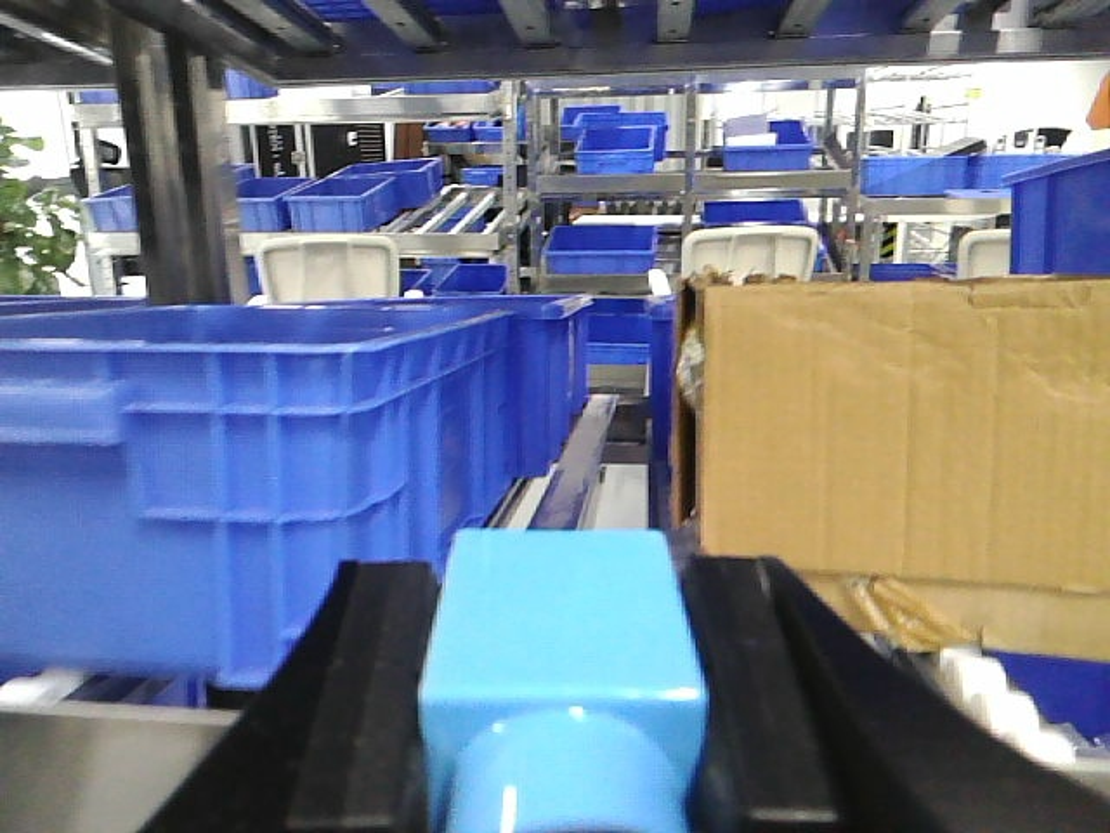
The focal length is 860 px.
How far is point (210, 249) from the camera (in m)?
0.932
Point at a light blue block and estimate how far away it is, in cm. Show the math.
Pixel: (564, 695)
Edges: (422, 682), (703, 682)
Size in the image = 703 - 422 = 281 px
Physical size ≈ 2.8 cm
Depth = focal length · physical size / size in the image = 860 · 2.8 / 281 = 8.6 cm
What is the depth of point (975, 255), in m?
2.213
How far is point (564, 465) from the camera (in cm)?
81.2
